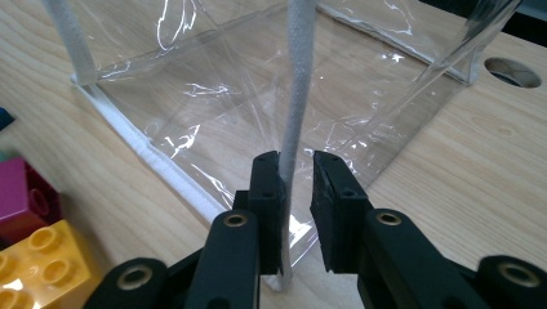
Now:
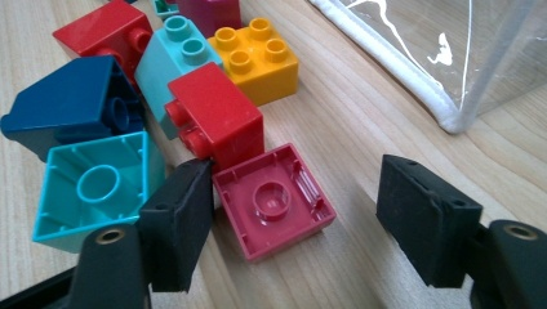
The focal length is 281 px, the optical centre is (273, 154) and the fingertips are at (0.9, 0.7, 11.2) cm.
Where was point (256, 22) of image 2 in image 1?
[37, 235]
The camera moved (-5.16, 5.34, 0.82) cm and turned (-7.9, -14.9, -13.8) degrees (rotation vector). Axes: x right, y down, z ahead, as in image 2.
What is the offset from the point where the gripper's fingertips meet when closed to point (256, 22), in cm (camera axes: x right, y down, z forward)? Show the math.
Match in image 1: (37, 235)
Lens distortion: small
With the camera's turn undone = (37, 235) rotated by (7.9, 14.9, 13.8) degrees = (138, 145)
Shift in y = 145 - 22 = 123 px
Pixels from centre = 145 - 154 = -9 px
Depth = (focal length * move down - pixels from centre * move ahead) / shift = (281 * 5.34 - (-9) * 0.82) / 123 = (1500.54 - (-7.38)) / 123 = 1507.92 / 123 = 12.3 cm
Right of the camera = (x - centre x) * depth / focal length = (256 - 273) * 12.3 / 281 = -0.7 cm
Down from the camera = (y - centre y) * depth / focal length = (22 - 154) * 12.3 / 281 = -5.8 cm
Offset = (right, down, depth) - fingertips = (-0.7, -5.8, 12.3) - (0.9, 0.7, 11.2) = (-1.6, -6.5, 1.1) cm
Between the fingers? no
